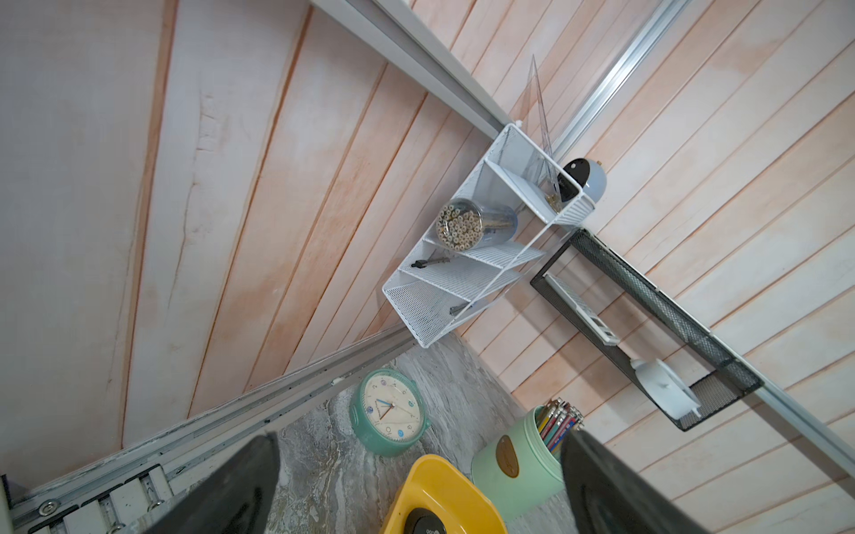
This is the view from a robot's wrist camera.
Is the shallow mustard-yellow plastic storage box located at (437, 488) right of the gripper or left of it?
Right
If we only count the gripper's forward direction, how far is the shallow mustard-yellow plastic storage box from the fingertips? Use cm.
19.3 cm
Compute the distance along the gripper's forward axis from the finger tips to the teal alarm clock. Use cm.
25.0 cm
Is it an upward or downward move in the gripper's image to point at the shallow mustard-yellow plastic storage box?
Down
Looking at the image, does the teal alarm clock sit to the right of the end effector? True or false?
False
